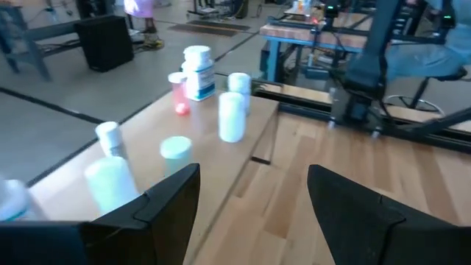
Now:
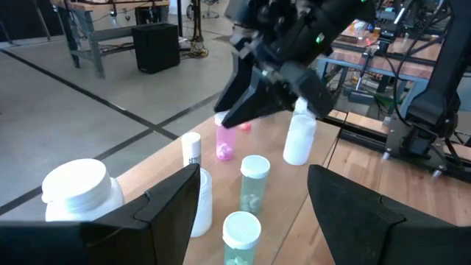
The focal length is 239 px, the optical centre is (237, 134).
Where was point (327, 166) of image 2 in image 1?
[278, 141]
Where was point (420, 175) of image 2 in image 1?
[361, 138]
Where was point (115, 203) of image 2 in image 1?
[17, 204]
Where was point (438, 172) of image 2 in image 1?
[377, 133]
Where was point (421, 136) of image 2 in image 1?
[359, 102]
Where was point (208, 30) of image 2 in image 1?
[161, 20]
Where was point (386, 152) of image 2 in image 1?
[331, 121]
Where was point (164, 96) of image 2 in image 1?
[121, 94]
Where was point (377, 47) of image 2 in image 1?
[324, 23]
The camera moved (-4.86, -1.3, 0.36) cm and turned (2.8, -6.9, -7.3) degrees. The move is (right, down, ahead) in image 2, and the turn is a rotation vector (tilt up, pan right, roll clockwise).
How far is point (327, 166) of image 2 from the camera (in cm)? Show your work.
Same point in image 1: (278, 141)
Lens distortion: small
Without the rotation = (278, 141) rotated by (-2.8, 6.9, 7.3) degrees = (306, 160)
Disparity in x = 306 − 327 = -21 px
Pixels from centre = 306 − 237 = 69 px
Depth = (focal length × move right − pixels from centre × move ahead) / disparity = (239 × (-4.86) − 69 × 0.36) / (-21) = (-1161.54 − 24.84) / (-21) = -1186.38 / (-21) = 56.5 cm
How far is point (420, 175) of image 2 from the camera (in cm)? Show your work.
Same point in image 1: (361, 138)
Lens distortion: small
Without the rotation = (361, 138) rotated by (-2.8, 6.9, 7.3) degrees = (398, 169)
Disparity in x = 398 − 420 = -22 px
Pixels from centre = 398 − 237 = 161 px
Depth = (focal length × move right − pixels from centre × move ahead) / disparity = (239 × (-4.86) − 161 × 0.36) / (-22) = (-1161.54 − 57.96) / (-22) = -1219.5 / (-22) = 55.4 cm
